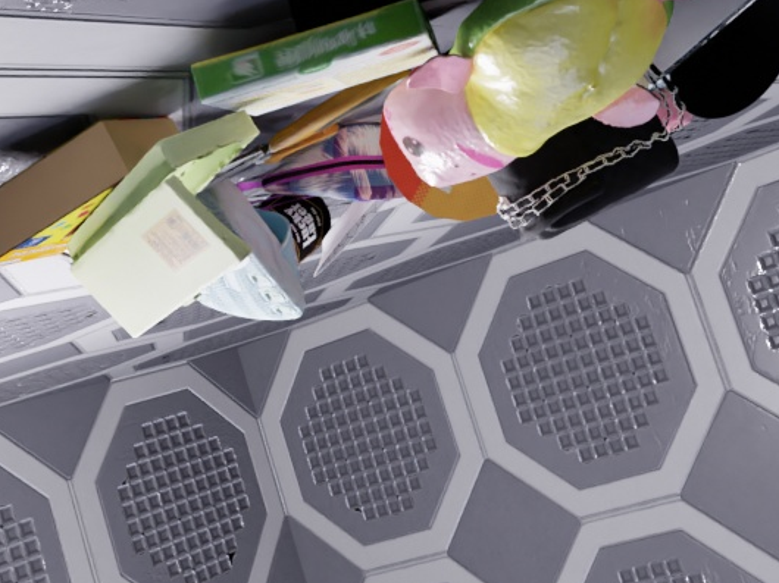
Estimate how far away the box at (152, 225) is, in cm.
86.2
